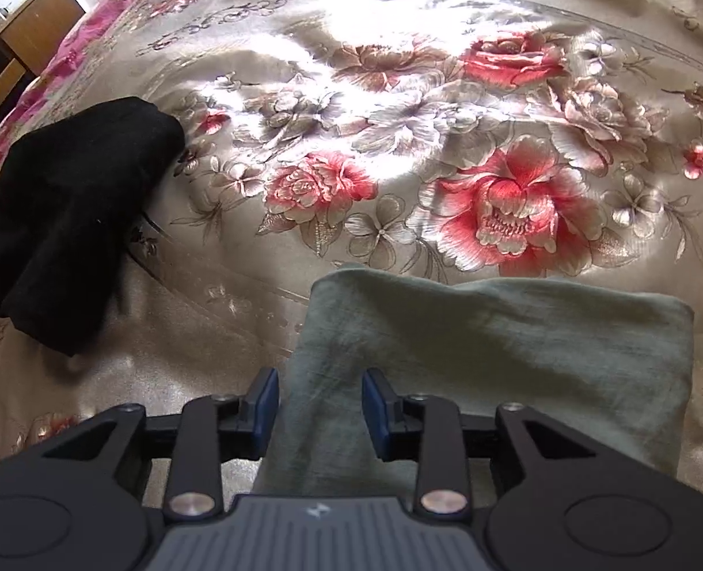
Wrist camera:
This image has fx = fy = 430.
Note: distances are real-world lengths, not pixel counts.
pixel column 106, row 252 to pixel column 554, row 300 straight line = 30.5 centimetres
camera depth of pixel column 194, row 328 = 27.3 centimetres
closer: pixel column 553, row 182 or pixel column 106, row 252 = pixel column 553, row 182
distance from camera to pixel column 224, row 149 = 33.1 centimetres
